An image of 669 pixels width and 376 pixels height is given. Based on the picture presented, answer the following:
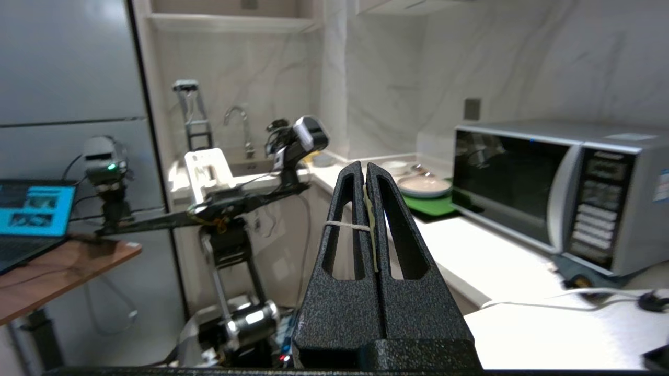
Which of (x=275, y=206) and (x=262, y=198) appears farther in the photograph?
(x=275, y=206)

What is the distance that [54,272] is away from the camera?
95.4 centimetres

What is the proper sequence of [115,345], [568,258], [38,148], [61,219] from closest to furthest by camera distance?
1. [568,258]
2. [61,219]
3. [38,148]
4. [115,345]

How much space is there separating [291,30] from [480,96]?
1.204 meters

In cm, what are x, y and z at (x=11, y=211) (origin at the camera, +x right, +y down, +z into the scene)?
(-114.2, 5.8, 118.0)

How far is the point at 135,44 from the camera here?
131.7 centimetres

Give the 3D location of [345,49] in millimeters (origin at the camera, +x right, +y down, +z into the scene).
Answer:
(41, -673, 1578)

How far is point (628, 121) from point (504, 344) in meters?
0.756

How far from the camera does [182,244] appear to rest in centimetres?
166.9

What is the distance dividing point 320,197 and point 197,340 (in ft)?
2.803

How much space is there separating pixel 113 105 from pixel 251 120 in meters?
0.881

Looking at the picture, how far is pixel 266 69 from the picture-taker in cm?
207.2

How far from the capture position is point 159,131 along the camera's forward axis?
1.473 meters

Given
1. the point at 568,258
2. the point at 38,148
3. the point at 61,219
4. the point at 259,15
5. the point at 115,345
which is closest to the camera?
the point at 568,258

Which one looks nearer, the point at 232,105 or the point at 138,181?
the point at 138,181

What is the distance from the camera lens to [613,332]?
56.6 centimetres

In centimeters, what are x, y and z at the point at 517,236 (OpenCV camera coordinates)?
(45.6, 10.7, 85.5)

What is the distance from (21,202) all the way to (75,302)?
1.766 feet

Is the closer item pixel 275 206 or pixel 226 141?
pixel 275 206

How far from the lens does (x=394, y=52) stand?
1658mm

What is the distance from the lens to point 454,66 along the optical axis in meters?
1.483

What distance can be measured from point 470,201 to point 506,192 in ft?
0.434

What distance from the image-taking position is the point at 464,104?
1.462m
